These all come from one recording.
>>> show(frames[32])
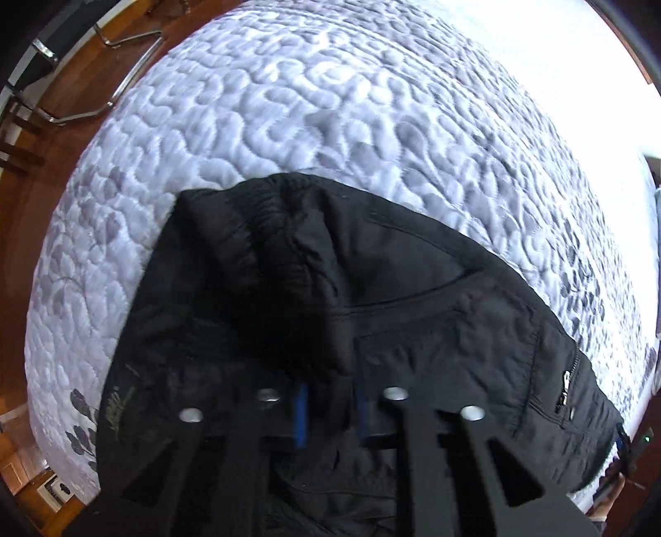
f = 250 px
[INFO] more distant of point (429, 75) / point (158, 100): Point (429, 75)
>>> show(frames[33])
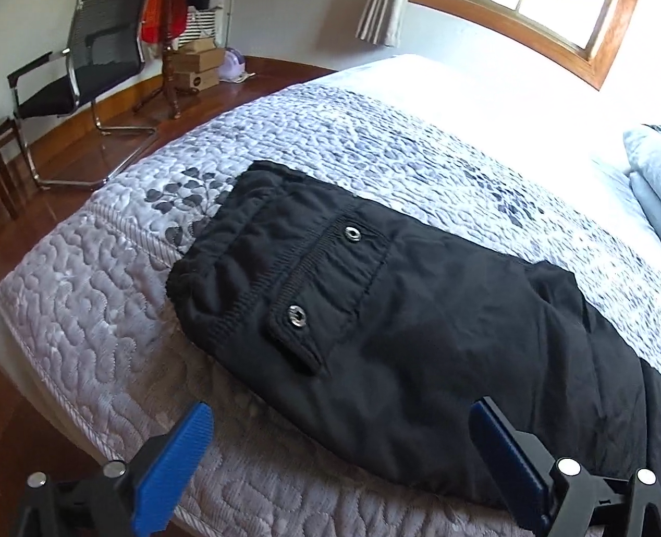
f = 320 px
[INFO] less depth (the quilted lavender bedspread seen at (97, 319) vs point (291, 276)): Point (291, 276)
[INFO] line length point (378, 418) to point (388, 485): 60 mm
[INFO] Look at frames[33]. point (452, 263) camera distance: 242 mm
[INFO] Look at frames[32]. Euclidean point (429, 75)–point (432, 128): 75 mm
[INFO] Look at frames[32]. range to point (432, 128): 163 mm
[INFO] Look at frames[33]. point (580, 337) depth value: 221 mm
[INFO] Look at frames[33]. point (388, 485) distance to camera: 172 mm
